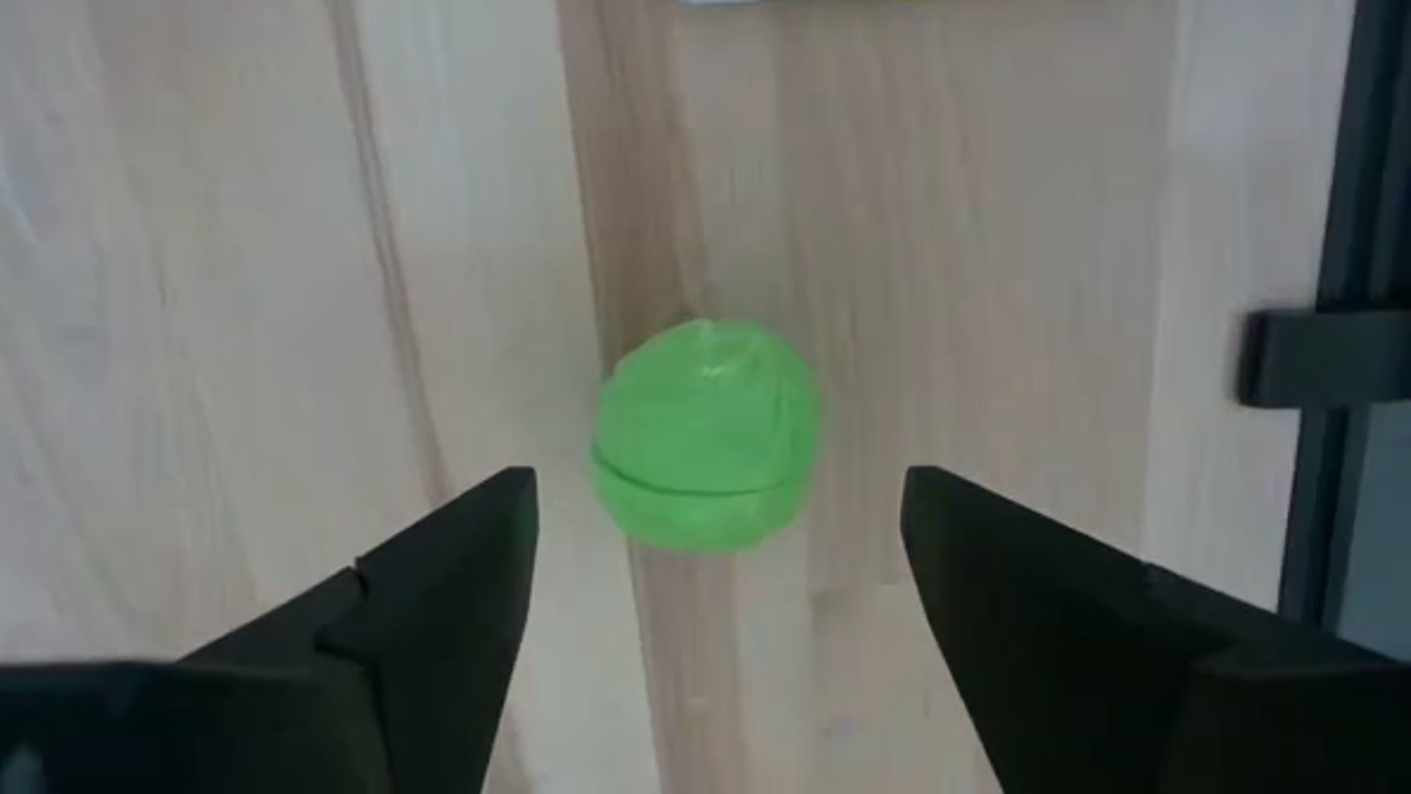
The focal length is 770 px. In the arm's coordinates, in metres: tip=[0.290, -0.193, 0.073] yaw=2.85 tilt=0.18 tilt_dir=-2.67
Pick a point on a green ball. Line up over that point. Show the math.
Green ball: at (704, 440)
Going straight down, the gripper lands at: (686, 431)
Gap right in the image: about 0.002 m
Gap up in the image: about -0.001 m
Image right, in the arm's axes = (cos(yaw), sin(yaw)) = (cos(2.85), sin(2.85)) = (-0.958, 0.287)
Image up, in the arm's axes = (-sin(yaw), cos(yaw)) = (-0.287, -0.958)
Move = gap right * image right + gap up * image up = 0.002 * (-0.958, 0.287) + (-0.001) * (-0.287, -0.958) = (-0.002, 0.002) m
New position = tip + move = (0.290, -0.193) + (-0.002, 0.002) = (0.288, -0.191) m
Length of the move = sqrt((-0.002)^2 + 0.002^2) = 0.003 m
Lined up already (within 0.02 m)? 0.003 < 0.02, so yes
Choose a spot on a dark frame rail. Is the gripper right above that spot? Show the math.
Dark frame rail: at (1333, 367)
Going straight down, the gripper lands at: (686, 431)
Gap right in the image: about 0.163 m
Gap up in the image: about 0.003 m
Image right, in the arm's axes = (cos(yaw), sin(yaw)) = (cos(2.85), sin(2.85)) = (-0.958, 0.287)
Image up, in the arm's axes = (-sin(yaw), cos(yaw)) = (-0.287, -0.958)
Move = gap right * image right + gap up * image up = 0.163 * (-0.958, 0.287) + 0.003 * (-0.287, -0.958) = (-0.157, 0.044) m
New position = tip + move = (0.290, -0.193) + (-0.157, 0.044) = (0.133, -0.149) m
Length of the move = sqrt((-0.157)^2 + 0.044^2) = 0.163 m
Lined up (within 0.02 m)? 0.163 >= 0.02, so no
